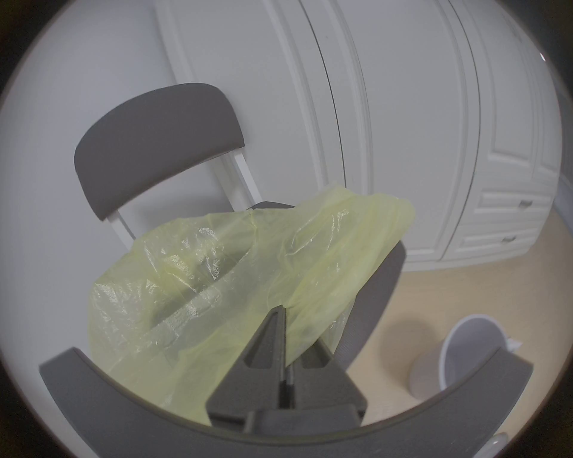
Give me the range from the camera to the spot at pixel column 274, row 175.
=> ~435 millimeters
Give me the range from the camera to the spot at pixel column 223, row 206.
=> ~738 millimeters
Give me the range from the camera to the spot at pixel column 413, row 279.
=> ~523 millimeters
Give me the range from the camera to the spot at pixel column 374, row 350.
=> ~382 millimeters
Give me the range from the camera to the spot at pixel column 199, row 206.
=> ~624 millimeters
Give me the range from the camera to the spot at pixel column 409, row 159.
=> ~304 millimeters
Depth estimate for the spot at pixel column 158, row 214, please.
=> ~468 millimeters
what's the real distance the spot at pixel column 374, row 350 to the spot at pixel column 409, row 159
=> ~579 millimeters
